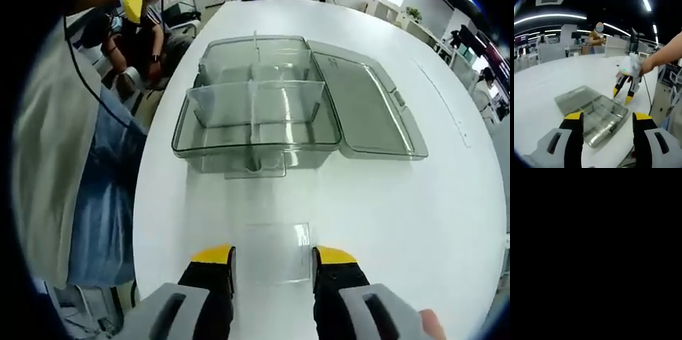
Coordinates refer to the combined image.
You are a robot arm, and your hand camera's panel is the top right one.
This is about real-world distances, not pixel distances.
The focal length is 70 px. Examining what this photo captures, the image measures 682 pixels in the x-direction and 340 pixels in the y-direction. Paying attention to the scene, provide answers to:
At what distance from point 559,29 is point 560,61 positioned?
413.4 cm

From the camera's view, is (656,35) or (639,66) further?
(656,35)

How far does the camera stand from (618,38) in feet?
3.95

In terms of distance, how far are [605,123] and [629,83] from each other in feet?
1.10

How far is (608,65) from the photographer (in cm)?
76.0

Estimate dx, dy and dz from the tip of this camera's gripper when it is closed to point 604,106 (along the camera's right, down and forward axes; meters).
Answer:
(0.013, 0.046, 0.166)

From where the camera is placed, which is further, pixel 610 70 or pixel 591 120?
pixel 610 70

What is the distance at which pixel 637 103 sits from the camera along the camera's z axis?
0.30m

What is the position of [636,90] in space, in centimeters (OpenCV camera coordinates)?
(14.9, 2.8, 26.0)

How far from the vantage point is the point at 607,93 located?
0.36 metres

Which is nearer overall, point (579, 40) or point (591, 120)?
point (591, 120)

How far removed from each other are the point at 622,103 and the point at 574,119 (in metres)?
0.27

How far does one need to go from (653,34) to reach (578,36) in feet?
14.84

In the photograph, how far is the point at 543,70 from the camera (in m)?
0.58

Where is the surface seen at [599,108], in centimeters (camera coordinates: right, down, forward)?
(0.3, 8.0, 24.2)

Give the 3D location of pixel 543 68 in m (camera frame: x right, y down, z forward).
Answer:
(-0.584, -0.152, 0.628)

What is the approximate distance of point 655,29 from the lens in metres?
2.42

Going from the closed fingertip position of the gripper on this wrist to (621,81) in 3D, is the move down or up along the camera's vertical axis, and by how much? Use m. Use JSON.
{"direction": "up", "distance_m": 0.057}

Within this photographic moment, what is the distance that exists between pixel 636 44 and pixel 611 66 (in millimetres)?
1683

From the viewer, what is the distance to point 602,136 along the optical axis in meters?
0.18

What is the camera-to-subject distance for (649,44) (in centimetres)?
360.2

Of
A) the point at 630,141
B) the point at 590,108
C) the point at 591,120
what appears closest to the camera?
the point at 630,141

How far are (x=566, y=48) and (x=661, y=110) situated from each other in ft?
11.54

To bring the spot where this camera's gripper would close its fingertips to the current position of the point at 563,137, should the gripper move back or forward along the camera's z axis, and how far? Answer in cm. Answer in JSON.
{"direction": "back", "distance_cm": 7.7}

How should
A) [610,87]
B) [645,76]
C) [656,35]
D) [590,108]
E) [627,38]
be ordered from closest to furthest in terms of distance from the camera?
[590,108] → [610,87] → [645,76] → [656,35] → [627,38]

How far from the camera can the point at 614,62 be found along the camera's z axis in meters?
0.90

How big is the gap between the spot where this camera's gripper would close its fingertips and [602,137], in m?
0.13
